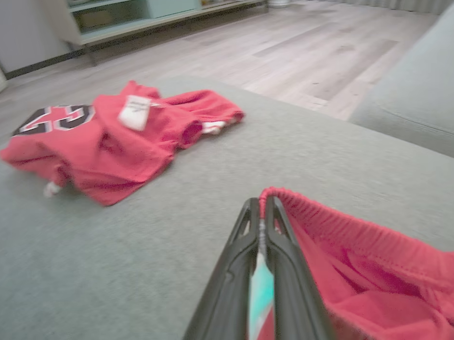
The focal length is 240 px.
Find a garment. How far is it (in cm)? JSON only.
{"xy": [73, 144], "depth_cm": 20.2}
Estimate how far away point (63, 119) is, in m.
0.268
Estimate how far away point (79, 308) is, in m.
0.154
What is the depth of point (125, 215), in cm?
20.1
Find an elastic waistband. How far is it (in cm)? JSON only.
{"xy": [447, 269], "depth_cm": 13.9}
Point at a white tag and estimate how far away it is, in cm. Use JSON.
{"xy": [135, 112], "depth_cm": 24.5}
